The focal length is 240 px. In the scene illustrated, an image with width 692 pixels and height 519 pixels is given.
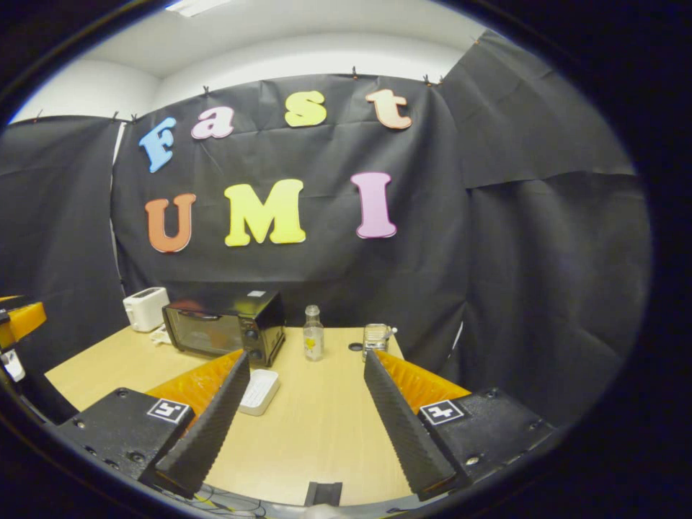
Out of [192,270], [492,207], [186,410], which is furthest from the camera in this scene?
[192,270]

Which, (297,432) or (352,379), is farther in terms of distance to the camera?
(352,379)

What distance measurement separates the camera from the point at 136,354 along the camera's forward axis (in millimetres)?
503

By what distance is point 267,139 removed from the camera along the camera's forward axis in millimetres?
890

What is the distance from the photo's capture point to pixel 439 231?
0.943 m

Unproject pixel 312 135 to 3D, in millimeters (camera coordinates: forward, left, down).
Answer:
(896, 124, -633)

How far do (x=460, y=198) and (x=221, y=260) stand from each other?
111.9 cm

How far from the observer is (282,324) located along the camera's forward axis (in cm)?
78.3

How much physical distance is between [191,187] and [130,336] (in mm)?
849

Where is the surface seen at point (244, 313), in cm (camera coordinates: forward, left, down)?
(56.6, 27.0, 16.9)

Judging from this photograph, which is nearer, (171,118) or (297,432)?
(297,432)

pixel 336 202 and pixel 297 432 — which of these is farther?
pixel 336 202

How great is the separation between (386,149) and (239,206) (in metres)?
0.705

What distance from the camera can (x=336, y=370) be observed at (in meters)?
0.610

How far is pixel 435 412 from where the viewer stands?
6.7 cm

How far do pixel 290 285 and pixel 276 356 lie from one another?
373 millimetres

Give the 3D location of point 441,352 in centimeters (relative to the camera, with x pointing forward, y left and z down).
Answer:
(103.9, -51.7, 52.8)

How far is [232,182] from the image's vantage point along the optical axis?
2.937 feet

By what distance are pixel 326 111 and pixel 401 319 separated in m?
1.144

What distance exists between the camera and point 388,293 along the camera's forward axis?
3.214 feet

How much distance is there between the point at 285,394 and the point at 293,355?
208 millimetres

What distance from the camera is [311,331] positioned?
0.635 m

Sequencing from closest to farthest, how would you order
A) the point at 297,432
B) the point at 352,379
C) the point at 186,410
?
the point at 186,410
the point at 297,432
the point at 352,379
